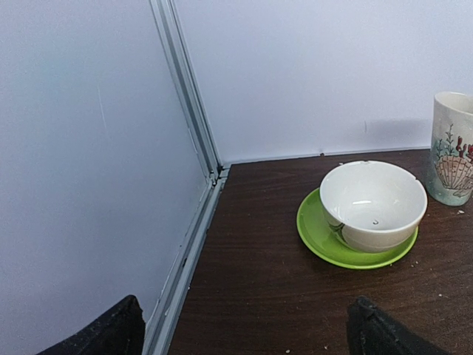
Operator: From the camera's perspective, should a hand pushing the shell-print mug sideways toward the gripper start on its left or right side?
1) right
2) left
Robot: 1
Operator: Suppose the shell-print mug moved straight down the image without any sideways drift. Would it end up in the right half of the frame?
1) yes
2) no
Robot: 1
